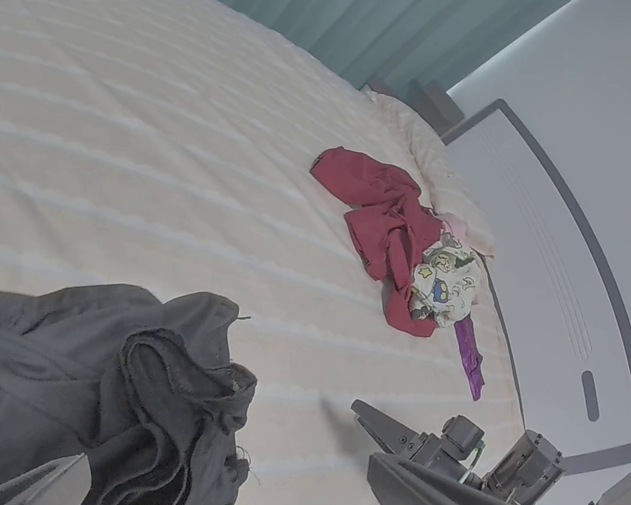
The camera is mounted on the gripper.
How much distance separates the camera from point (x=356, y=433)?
14.1 inches
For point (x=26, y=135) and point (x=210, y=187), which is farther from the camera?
Point (x=210, y=187)
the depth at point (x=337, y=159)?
25.1 inches
